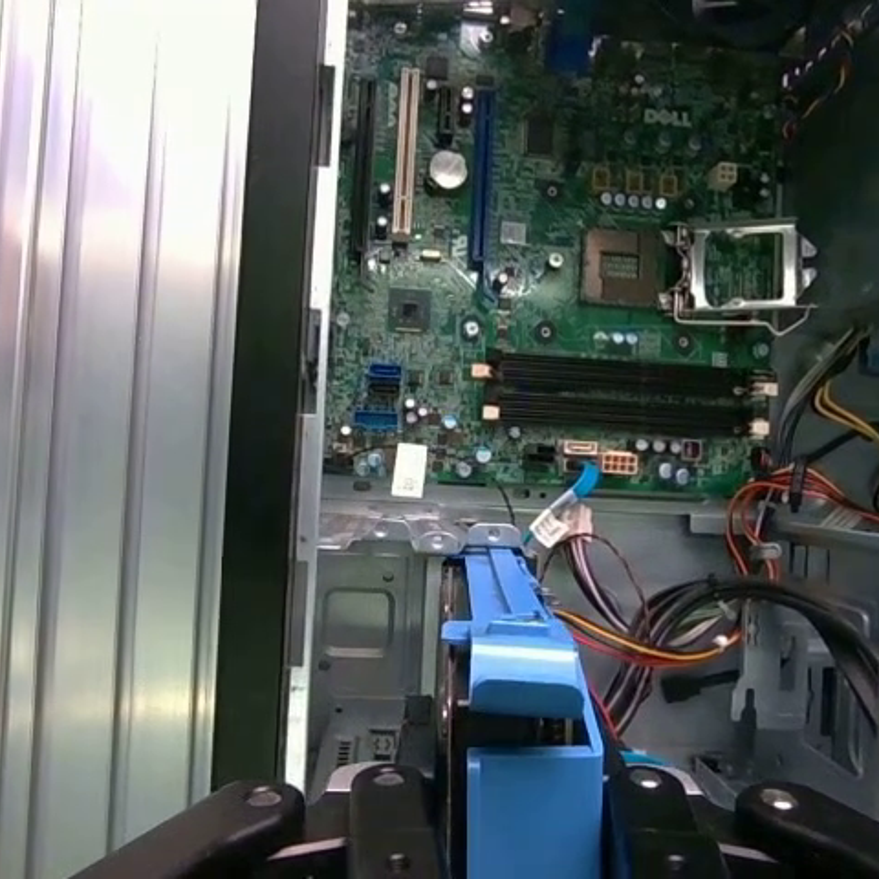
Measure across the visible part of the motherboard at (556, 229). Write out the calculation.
Real size ≈ 23.1 cm
Endpoints: (542, 484), (567, 40)
Size in the image = √((567 - 542)² + (484 - 40)²) = 445 px
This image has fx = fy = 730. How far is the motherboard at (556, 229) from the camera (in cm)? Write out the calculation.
Distance = focal length · real size / size in the image = 730 · 23.1 / 445 = 37.9 cm
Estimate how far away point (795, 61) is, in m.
0.384
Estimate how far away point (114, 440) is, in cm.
37.7
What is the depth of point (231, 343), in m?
0.384
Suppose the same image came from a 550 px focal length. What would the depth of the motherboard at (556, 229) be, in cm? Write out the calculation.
Distance = focal length · real size / size in the image = 550 · 23.1 / 445 = 28.6 cm
